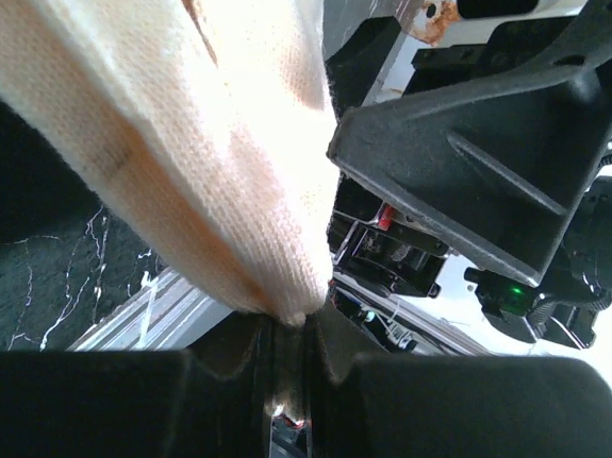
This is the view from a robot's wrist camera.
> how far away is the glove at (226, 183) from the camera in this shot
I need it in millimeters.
88 mm.
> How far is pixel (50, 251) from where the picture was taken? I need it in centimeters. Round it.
12 cm.
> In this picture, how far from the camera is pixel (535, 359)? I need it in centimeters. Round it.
3 cm.
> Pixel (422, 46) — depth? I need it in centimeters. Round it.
60 cm.
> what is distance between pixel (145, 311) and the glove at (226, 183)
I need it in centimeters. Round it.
16 cm.
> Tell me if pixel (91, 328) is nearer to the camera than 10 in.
Yep.
